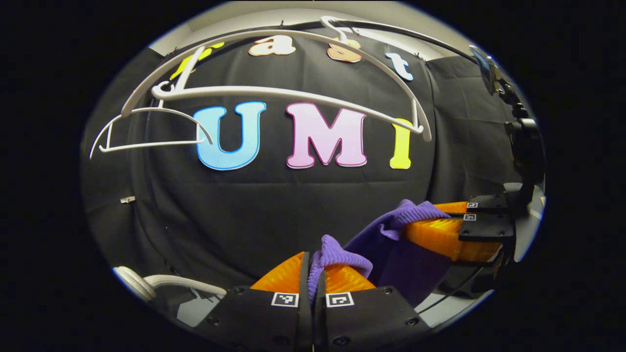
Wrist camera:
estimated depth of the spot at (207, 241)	20.4 in
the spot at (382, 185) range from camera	23.3 in
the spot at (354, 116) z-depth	21.1 in
